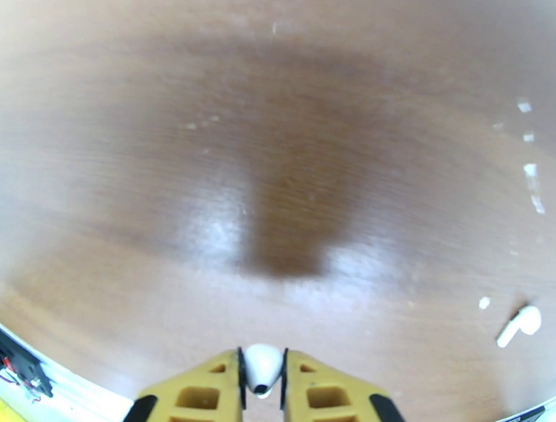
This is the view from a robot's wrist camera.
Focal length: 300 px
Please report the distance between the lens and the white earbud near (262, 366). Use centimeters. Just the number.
7.8
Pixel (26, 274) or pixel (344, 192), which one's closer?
pixel (344, 192)
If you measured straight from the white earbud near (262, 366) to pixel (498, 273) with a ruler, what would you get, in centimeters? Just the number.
12.0
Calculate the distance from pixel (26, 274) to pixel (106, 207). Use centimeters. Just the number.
10.1
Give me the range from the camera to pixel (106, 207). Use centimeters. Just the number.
11.5
